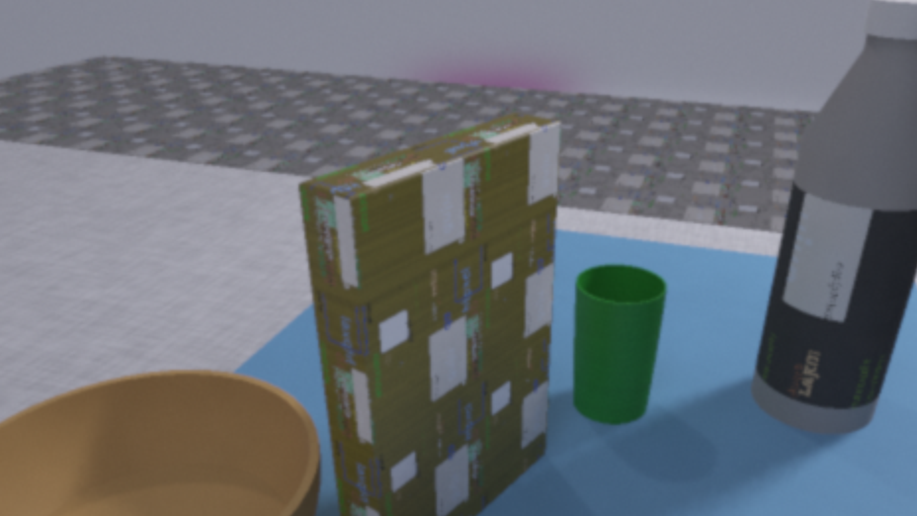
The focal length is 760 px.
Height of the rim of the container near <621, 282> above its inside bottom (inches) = 2.4 in
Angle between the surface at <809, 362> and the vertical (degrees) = 0°
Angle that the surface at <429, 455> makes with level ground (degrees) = 90°
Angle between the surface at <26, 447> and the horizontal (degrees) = 81°
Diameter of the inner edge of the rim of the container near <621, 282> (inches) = 1.6 in
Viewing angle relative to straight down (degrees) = 66°
